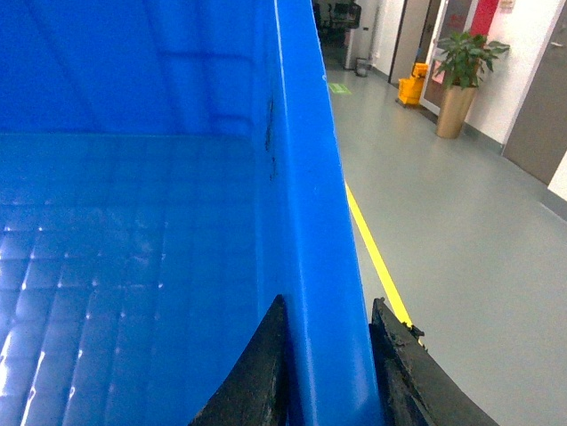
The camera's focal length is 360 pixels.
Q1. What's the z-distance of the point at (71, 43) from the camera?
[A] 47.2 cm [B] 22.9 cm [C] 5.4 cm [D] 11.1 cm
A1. B

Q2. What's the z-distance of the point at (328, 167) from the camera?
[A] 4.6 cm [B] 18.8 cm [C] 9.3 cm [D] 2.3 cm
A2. C

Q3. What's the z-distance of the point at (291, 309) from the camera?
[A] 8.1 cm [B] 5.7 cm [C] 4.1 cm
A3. A

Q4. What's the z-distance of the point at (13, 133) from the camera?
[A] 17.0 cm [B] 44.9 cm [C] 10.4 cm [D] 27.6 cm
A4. D

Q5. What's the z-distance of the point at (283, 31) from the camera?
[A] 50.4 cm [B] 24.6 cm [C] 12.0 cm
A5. C

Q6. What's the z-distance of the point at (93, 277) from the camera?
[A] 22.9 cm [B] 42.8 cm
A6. A

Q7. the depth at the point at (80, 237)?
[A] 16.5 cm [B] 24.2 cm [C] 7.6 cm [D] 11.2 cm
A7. B

